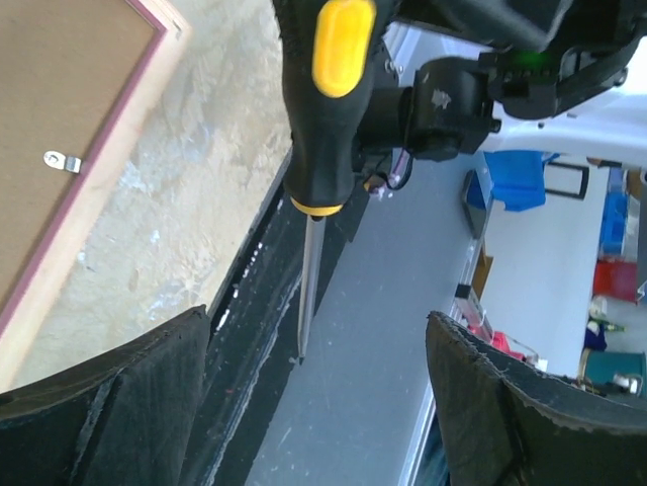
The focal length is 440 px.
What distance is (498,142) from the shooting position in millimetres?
381

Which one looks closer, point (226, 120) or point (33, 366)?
point (33, 366)

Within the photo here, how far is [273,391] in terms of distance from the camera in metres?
0.410

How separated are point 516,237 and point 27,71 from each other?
2681mm

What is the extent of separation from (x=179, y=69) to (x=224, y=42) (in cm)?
4.8

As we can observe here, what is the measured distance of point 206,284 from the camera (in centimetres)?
33.3

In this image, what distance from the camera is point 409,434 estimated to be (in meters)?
0.706

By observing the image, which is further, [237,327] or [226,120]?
[237,327]

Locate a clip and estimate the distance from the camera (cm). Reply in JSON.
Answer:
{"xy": [60, 160], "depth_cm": 23.3}

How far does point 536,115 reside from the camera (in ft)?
0.917

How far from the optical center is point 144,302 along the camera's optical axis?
29.0 centimetres

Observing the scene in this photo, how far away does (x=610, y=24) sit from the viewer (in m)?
0.225

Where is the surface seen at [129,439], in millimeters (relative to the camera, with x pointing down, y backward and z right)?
(41, -91, -40)

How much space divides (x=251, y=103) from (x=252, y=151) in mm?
37

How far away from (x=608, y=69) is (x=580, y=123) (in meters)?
0.095

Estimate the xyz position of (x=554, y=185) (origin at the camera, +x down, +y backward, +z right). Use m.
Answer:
(-0.339, -2.512, 1.371)

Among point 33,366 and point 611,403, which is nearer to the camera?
point 611,403

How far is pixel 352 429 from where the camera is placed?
0.542m
